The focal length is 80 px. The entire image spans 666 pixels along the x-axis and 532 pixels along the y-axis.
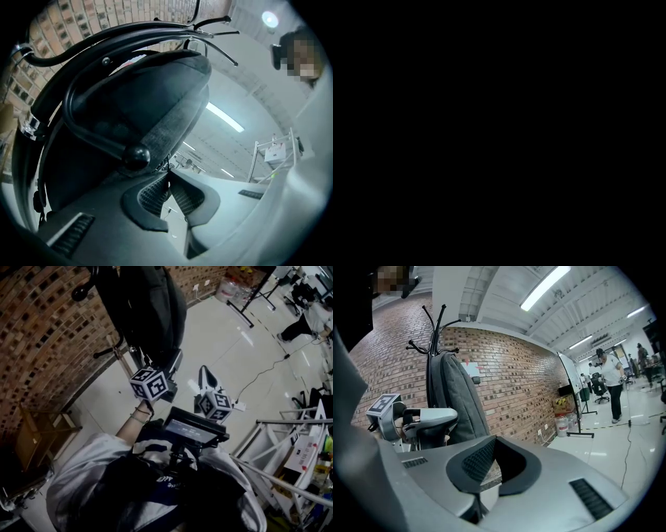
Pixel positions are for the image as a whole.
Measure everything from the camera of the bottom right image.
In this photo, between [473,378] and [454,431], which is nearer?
[454,431]

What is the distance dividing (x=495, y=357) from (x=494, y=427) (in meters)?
1.007

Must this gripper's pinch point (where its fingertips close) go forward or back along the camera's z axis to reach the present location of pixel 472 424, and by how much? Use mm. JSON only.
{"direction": "forward", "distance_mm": 86}

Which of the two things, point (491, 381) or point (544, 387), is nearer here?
point (491, 381)

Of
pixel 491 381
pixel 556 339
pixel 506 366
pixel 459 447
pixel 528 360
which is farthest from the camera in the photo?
pixel 556 339

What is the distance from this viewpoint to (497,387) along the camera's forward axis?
41.00 inches

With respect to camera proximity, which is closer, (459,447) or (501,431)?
(459,447)

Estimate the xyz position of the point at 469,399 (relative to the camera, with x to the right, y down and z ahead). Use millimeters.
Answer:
(-80, 2, 210)

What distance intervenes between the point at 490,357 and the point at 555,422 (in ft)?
6.164

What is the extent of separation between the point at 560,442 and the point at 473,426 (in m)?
1.878

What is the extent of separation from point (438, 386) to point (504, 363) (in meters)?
1.168

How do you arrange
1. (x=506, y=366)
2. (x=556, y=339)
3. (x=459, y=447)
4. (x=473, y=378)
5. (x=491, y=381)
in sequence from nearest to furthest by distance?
(x=459, y=447), (x=473, y=378), (x=491, y=381), (x=506, y=366), (x=556, y=339)

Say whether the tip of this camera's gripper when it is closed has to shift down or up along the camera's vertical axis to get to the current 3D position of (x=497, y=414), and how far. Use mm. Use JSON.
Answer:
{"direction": "down", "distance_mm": 139}

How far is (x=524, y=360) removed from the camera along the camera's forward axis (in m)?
1.435

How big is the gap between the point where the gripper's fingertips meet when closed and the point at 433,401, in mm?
279

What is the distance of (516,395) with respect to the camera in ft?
3.813

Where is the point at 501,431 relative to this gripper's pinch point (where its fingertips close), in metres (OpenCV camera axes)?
(0.044, 0.369, 0.834)

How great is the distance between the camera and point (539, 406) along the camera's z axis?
4.514 ft

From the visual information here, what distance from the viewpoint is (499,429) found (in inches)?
36.83

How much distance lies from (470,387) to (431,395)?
18.1 cm

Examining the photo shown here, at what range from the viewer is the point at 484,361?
1.034 m

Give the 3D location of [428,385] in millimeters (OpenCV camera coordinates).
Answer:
(-285, -52, 259)

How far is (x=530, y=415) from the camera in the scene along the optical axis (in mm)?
1230

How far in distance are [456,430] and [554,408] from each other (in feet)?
6.494

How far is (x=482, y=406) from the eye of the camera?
0.907 meters

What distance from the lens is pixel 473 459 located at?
0.061 metres

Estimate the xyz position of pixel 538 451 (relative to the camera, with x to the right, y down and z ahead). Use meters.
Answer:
(0.039, 0.052, 0.063)
